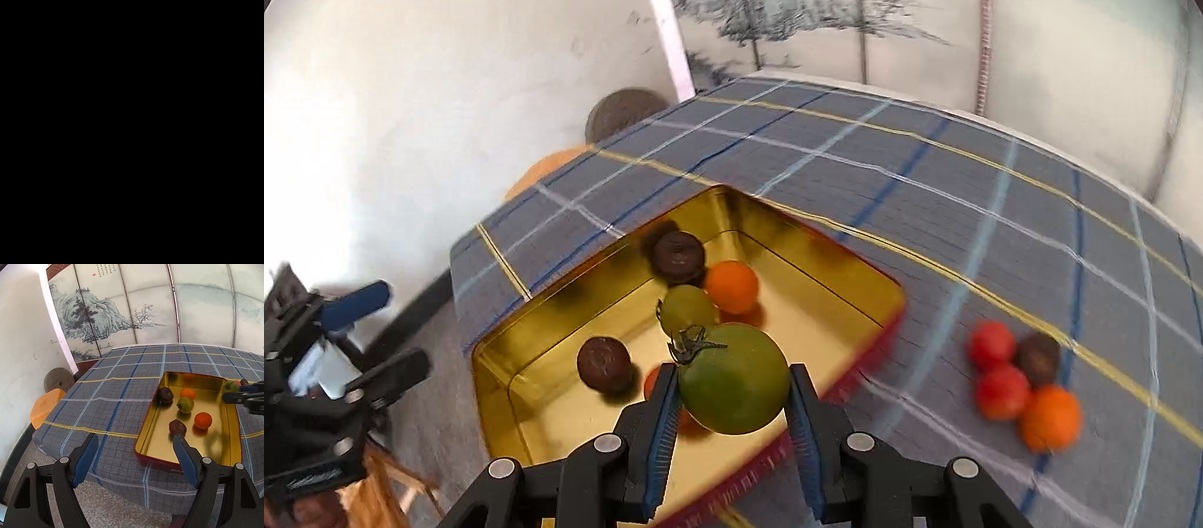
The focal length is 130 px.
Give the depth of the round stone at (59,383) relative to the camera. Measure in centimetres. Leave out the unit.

143.1

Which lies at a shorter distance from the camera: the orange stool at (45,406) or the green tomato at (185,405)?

green tomato

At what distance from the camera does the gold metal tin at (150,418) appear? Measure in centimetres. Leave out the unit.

24.4

